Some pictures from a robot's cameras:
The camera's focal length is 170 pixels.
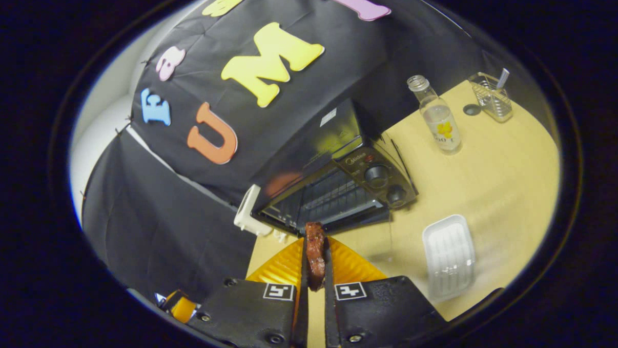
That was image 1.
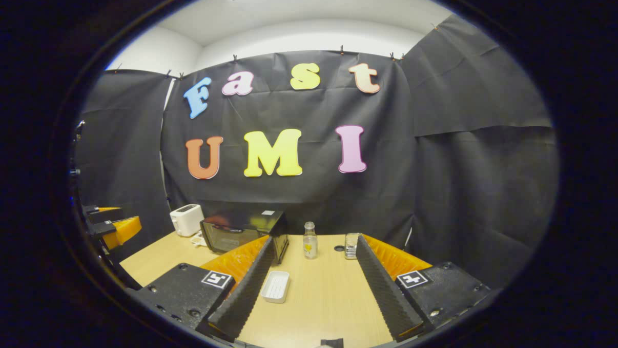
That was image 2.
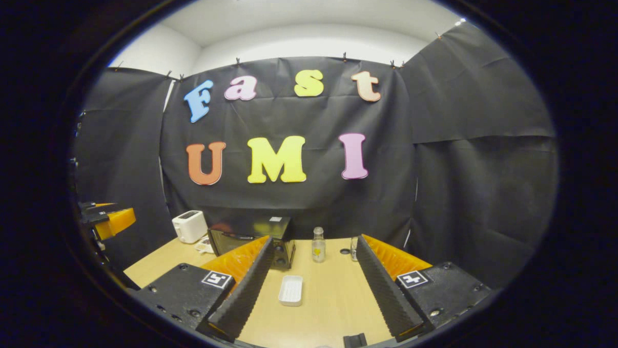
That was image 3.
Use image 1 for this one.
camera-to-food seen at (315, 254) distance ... 10cm
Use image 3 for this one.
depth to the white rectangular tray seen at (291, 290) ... 41cm
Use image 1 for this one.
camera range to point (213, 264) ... 75cm
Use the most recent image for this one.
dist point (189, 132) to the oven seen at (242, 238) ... 88cm
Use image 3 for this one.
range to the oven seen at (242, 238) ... 54cm
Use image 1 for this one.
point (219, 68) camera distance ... 46cm
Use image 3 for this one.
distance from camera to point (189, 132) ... 85cm
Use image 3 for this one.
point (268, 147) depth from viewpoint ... 94cm
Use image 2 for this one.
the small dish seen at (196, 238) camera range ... 67cm
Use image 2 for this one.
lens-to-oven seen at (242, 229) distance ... 53cm
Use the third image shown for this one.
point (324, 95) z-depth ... 93cm
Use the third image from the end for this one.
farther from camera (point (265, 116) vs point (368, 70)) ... point (265, 116)
